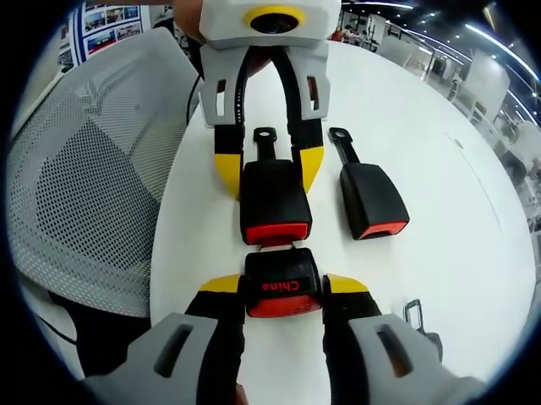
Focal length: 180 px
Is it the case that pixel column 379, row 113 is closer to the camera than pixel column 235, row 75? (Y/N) N
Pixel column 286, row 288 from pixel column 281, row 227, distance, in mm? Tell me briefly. Best guess: 41 mm.
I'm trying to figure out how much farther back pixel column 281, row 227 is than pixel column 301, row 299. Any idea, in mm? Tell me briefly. Around 23 mm deeper.
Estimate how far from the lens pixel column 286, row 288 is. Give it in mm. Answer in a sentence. It's roughly 102 mm from the lens.
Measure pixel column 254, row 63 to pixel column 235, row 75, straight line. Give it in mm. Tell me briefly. approx 33 mm
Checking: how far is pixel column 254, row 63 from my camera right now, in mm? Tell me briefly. Estimated at 112 mm.
